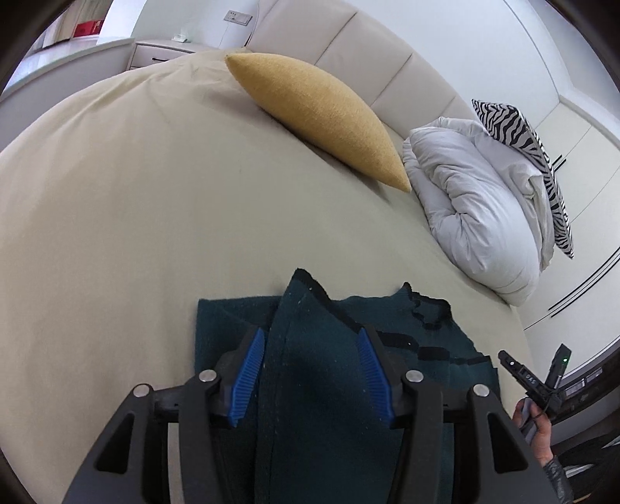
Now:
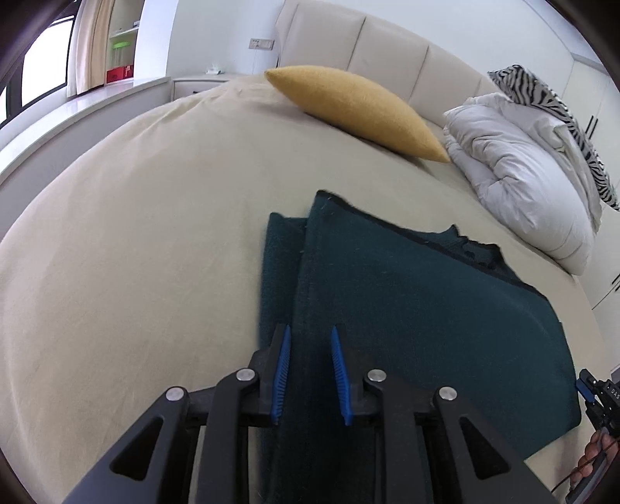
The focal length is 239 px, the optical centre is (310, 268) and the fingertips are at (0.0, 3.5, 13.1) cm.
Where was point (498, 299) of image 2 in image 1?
[440, 371]
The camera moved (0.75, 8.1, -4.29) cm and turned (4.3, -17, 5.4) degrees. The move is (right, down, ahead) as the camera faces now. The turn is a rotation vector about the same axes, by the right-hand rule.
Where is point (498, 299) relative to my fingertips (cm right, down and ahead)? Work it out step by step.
In image 1: (440, 371)
Lens distortion: too large to triangulate
Estimated depth: about 20.9 cm
Right of the camera: about 21.5 cm
Down from the camera: about 3.5 cm
From the fingertips = (right, down, depth) - fingertips = (21.5, 3.5, 20.9) - (0.0, 3.5, 13.1) = (21.5, 0.0, 7.8) cm
Would closing now pinch that exact spot? no
